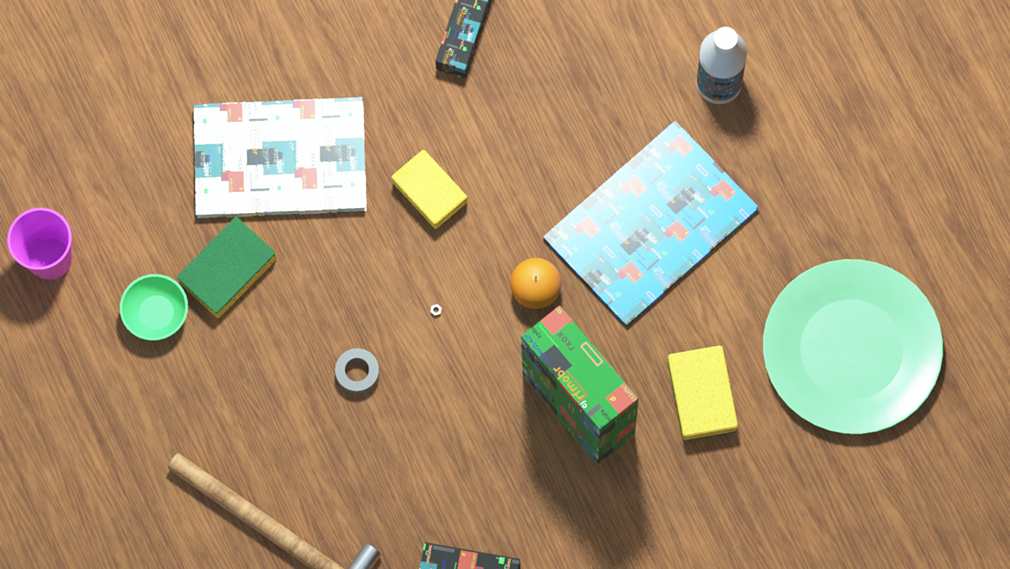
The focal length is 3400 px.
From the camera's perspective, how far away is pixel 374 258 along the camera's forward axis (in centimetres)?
453.2

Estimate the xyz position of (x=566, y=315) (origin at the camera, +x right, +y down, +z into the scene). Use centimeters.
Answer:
(7.8, 3.9, 428.1)

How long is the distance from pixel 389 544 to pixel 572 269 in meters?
0.440

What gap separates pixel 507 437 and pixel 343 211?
37.8cm

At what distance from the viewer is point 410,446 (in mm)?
4466

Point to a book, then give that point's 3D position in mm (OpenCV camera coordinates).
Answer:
(651, 223), at (194, -81, 4528)

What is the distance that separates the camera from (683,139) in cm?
455.7

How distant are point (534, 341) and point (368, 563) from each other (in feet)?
1.255

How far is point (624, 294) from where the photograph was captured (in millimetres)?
4503

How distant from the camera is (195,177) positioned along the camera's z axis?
4546 millimetres

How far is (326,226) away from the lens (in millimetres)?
4545

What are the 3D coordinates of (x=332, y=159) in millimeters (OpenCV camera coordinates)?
(-230, -167, 4550)

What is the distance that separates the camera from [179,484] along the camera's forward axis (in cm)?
445.8

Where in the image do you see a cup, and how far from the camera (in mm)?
(41, 242), 4540 mm

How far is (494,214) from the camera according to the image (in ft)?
14.913

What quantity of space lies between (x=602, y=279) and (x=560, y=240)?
0.251ft
